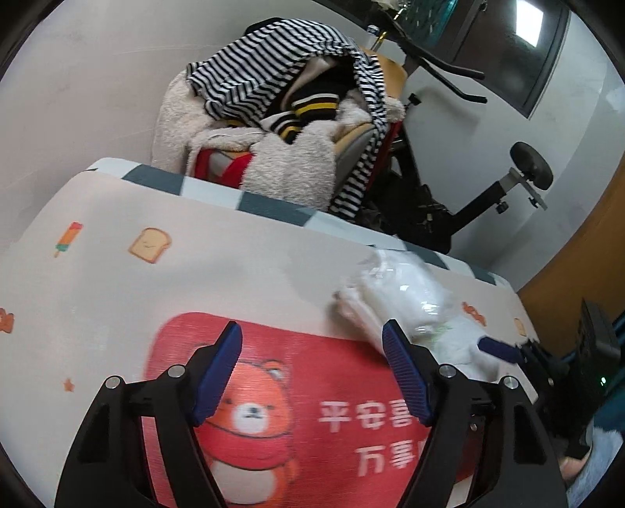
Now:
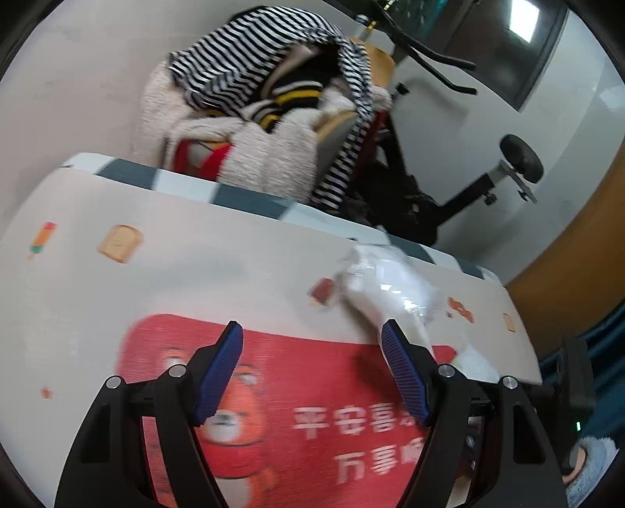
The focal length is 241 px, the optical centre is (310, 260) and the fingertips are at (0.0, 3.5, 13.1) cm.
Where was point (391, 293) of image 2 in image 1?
[408, 294]
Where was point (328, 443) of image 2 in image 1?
[351, 436]
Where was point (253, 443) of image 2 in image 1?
[280, 435]
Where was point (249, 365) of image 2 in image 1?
[278, 361]
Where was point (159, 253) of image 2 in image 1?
[188, 256]
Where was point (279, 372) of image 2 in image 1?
[305, 368]
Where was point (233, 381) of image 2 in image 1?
[262, 376]
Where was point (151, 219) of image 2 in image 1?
[179, 223]
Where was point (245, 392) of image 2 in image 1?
[272, 386]
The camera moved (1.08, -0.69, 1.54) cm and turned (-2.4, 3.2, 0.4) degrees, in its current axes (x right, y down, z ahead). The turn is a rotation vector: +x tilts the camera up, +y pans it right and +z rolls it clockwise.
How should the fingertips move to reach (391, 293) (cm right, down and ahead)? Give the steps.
In image 1: (408, 294)
Lens distortion: small
With the camera's turn undone = (408, 294) rotated by (2.4, -3.2, -0.4) degrees = (392, 283)
Disparity in y = 283 - 293 = -10 px
Pixels from centre = 283 - 260 = 23 px
Depth = (focal length * move down - pixels from centre * move ahead) / disparity = (241 * (-0.69) - 23 * 1.54) / (-10) = (-166.29 - 35.42) / (-10) = -201.71 / (-10) = 20.2 cm
Right of the camera ~ 7.0 cm
Down from the camera ~ 2.9 cm
From the fingertips = (right, down, depth) - fingertips = (7.0, 2.9, 20.2) - (0.0, 3.5, 13.1) = (7.0, -0.6, 7.1) cm
Between the fingers? no
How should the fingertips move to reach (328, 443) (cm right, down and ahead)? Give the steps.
In image 1: (351, 436)
Lens distortion: too large to triangulate
Depth by eye ~ 15.1 cm
Right of the camera ~ 1.4 cm
Down from the camera ~ 14.7 cm
From the fingertips = (right, down, depth) - fingertips = (1.4, 14.7, 15.1) - (0.0, 3.5, 13.1) = (1.4, 11.2, 2.0) cm
Between the fingers? no
